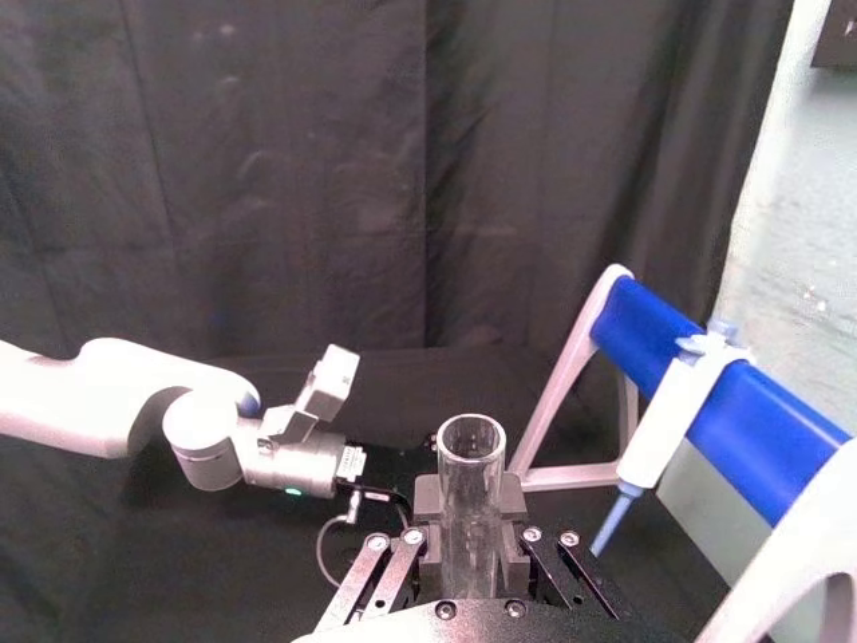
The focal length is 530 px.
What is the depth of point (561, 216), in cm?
84.3
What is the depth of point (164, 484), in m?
0.593
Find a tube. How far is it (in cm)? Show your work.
Location: (472, 441)
Endpoints: (441, 506), (498, 506)
Apparent size = 498 − 441 = 57 px
Physical size ≈ 1.8 cm
Distance = focal length × physical size ÷ apparent size = 530 × 1.8 ÷ 57 = 16.7 cm
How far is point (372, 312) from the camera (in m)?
0.876
